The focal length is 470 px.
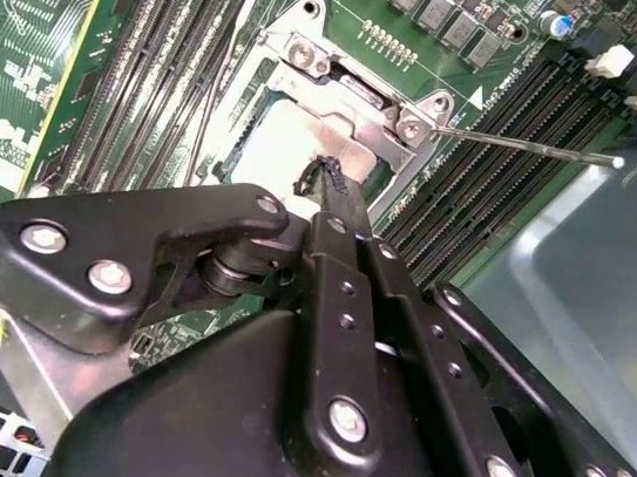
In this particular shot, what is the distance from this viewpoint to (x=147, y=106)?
16.2 cm

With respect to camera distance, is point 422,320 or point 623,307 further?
point 623,307

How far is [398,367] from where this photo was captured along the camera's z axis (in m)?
0.092

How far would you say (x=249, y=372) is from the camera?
0.073 meters

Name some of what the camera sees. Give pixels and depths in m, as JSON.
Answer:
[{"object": "thin socket lever", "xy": [521, 143], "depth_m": 0.127}]

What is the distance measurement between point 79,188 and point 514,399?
0.163m

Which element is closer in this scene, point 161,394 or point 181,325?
point 161,394

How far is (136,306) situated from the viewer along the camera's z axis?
68 mm

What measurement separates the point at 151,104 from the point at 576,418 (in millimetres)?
155

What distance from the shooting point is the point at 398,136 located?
171 millimetres

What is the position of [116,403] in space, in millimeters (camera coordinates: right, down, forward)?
(-25, 21, 58)

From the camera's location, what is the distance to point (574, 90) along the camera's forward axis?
0.168 metres

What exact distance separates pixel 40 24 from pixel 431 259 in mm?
171

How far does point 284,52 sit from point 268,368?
0.375 feet

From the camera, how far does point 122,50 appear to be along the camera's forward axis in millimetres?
151

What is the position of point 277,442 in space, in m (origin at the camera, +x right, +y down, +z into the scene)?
(-0.006, 0.028, 0.064)

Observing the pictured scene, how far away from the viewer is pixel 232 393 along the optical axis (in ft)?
0.222
